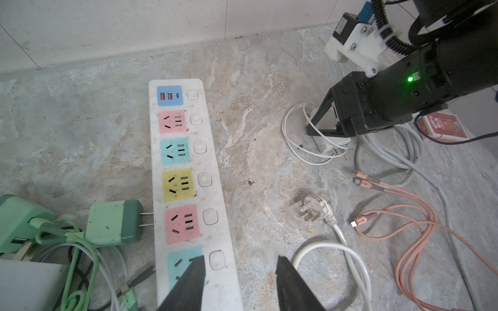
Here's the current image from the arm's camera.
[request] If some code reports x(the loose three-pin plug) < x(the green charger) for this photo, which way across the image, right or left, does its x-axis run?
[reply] left
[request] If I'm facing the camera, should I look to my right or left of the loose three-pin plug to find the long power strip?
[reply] right
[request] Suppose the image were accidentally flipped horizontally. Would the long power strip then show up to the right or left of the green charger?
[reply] left
